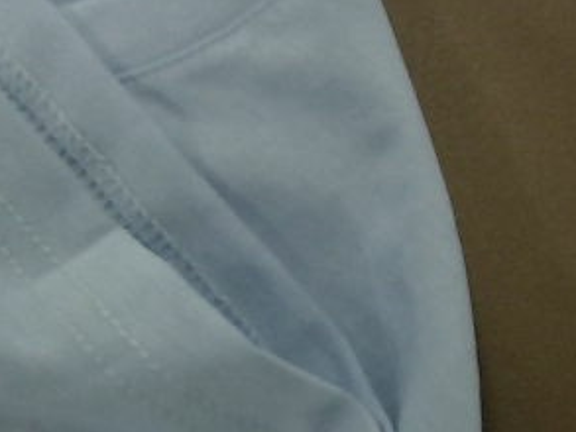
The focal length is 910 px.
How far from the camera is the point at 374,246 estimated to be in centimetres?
16.6

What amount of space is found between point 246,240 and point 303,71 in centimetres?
3.4

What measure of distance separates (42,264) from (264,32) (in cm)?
6.1

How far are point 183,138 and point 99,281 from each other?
0.103 feet

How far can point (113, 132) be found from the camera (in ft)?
0.570

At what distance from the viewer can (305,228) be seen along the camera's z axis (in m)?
0.168

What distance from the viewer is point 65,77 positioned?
0.176m

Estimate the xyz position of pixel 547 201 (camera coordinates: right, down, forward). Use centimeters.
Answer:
(4.7, -0.3, 16.5)

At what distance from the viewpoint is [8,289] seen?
172 millimetres

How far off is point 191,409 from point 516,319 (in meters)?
0.061

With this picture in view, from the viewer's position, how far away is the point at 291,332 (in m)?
0.165

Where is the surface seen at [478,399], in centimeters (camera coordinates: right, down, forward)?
(3.4, 3.3, 16.0)

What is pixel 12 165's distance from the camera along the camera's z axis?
6.89 inches

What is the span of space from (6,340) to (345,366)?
0.210 ft

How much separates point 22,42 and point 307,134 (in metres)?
0.059

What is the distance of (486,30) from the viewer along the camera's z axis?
169 millimetres

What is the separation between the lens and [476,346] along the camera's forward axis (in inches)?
6.41

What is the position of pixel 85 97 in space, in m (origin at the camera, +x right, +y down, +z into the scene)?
(-0.039, -0.023, 0.175)
